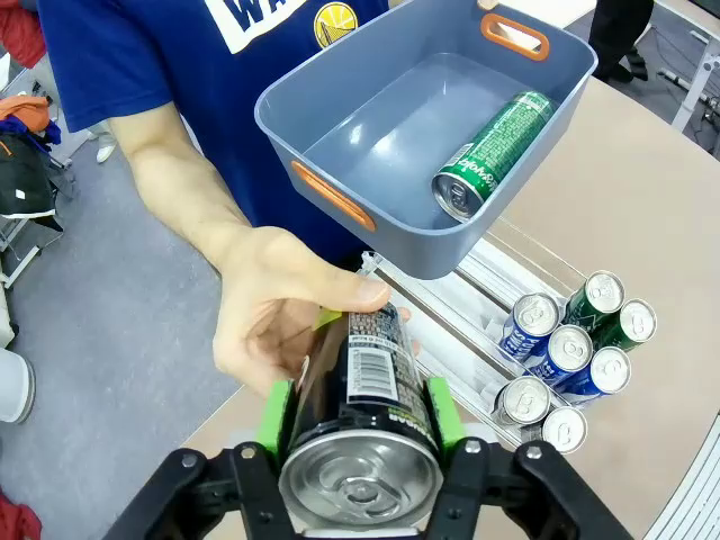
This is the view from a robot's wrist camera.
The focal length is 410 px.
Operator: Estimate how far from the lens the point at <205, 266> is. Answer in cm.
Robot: 175.5 cm.
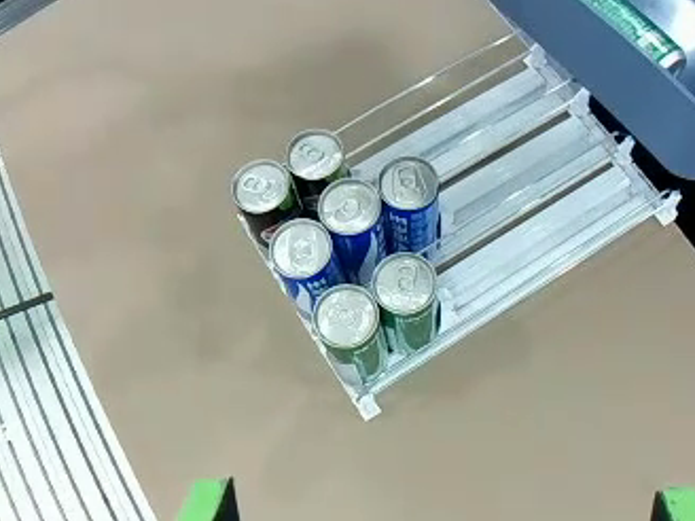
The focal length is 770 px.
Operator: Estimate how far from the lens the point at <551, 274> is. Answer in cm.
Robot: 72.5 cm.
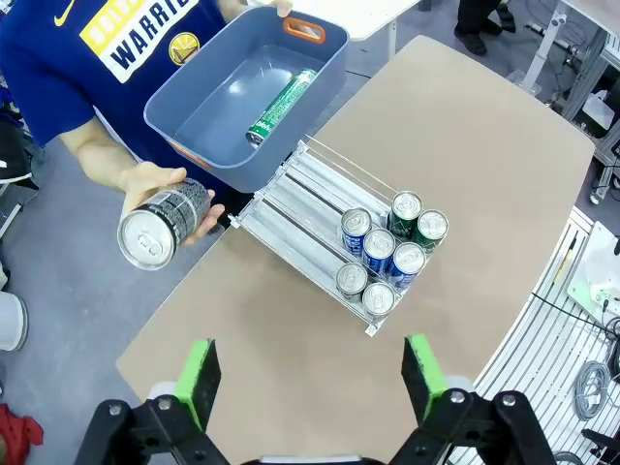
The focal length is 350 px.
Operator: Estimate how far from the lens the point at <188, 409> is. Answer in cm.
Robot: 9.4 cm.
